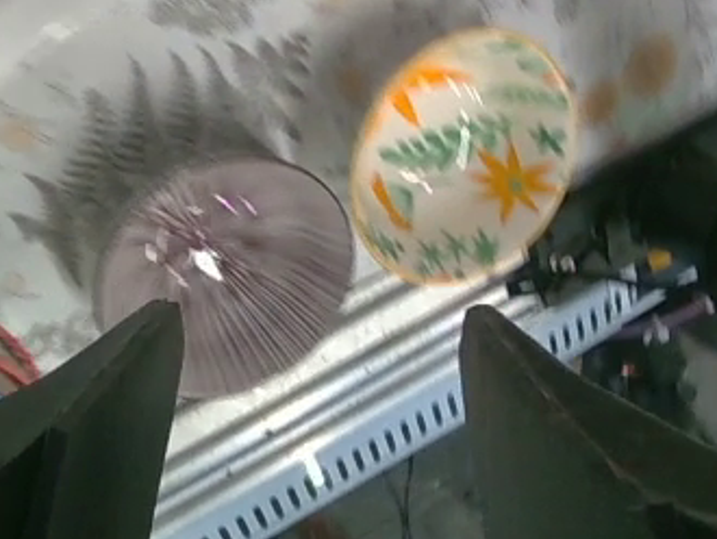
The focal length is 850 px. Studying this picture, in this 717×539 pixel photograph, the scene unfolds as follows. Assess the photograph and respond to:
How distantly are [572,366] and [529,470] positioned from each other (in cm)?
49.0

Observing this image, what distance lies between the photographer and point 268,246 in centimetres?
38.2

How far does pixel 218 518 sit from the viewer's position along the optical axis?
1.611ft

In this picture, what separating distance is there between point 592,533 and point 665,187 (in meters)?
0.45

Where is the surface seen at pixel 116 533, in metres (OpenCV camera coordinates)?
(-0.031, 0.034, 0.111)

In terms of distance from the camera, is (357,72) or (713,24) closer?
(357,72)

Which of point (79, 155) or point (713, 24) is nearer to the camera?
point (79, 155)

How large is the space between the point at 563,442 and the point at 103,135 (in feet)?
1.04

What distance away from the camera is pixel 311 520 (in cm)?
52.6

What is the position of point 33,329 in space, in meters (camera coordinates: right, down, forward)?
(-0.150, 0.027, 0.389)

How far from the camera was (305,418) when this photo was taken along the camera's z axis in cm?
48.8

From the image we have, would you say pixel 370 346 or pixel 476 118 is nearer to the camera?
pixel 476 118

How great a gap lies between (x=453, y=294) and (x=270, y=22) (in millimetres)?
200

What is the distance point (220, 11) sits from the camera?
362mm

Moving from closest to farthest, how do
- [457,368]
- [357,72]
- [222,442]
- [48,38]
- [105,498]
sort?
1. [105,498]
2. [48,38]
3. [357,72]
4. [222,442]
5. [457,368]

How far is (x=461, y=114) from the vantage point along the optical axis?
0.43 metres

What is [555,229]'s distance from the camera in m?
0.50

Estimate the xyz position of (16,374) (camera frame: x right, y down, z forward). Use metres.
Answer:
(-0.125, 0.038, 0.309)

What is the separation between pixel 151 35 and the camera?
354mm

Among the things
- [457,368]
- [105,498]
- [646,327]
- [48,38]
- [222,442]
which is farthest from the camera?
[646,327]

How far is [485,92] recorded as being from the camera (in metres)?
0.42

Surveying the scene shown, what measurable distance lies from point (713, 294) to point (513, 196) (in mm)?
126

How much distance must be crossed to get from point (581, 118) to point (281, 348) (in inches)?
8.83
